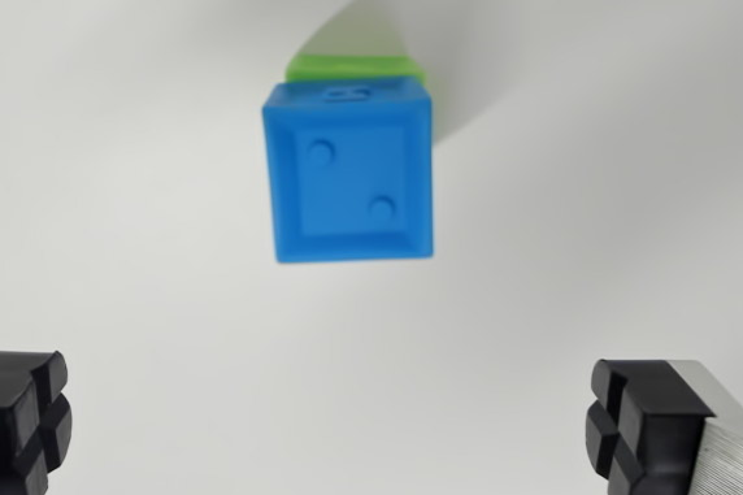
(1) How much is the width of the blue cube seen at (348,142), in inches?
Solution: 2.0 inches
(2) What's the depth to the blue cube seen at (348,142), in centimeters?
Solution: It's about 21.1 centimeters away.
